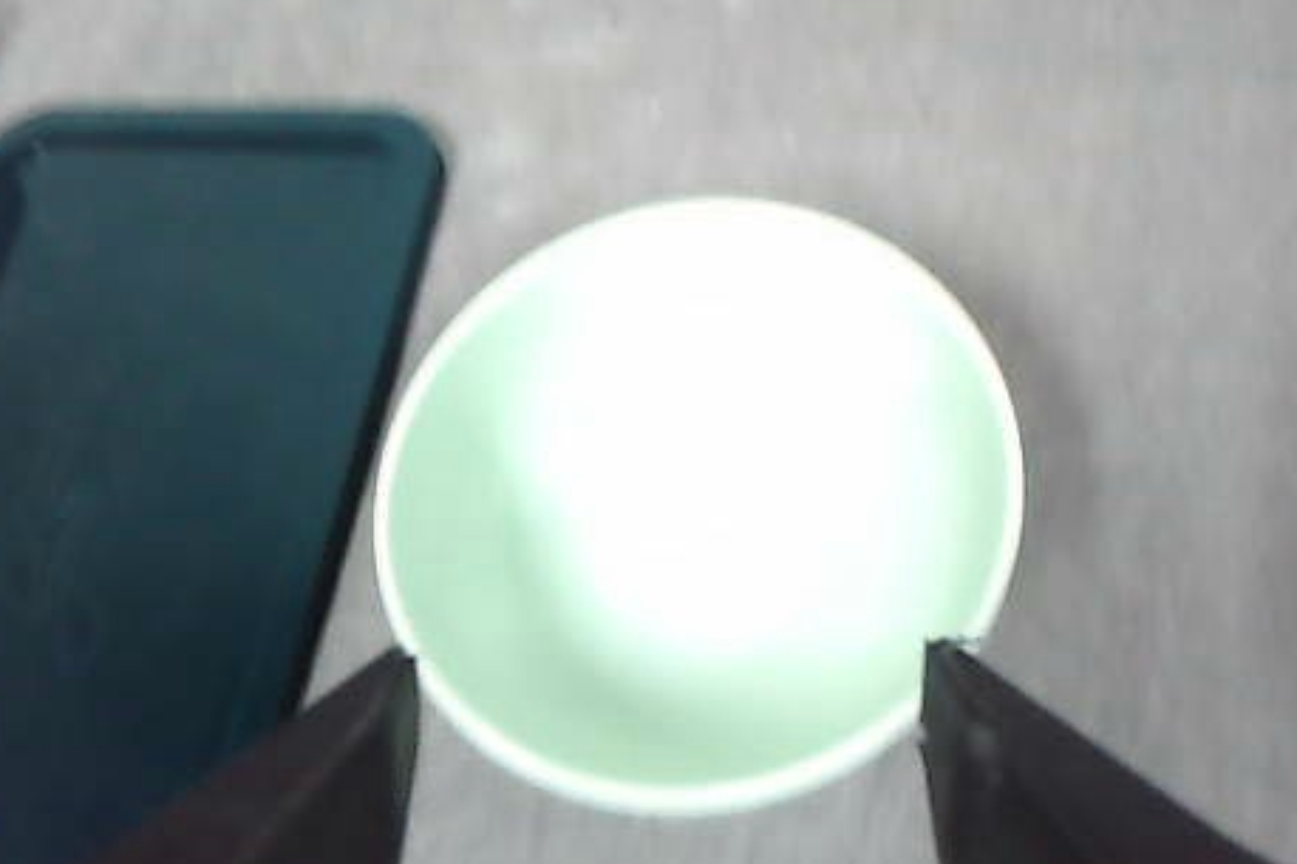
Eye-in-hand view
Range to the green bowl at (700,480)? I need it in mm. 327mm
Width across the green bowl at (700,480), please. I need it in mm. 136mm
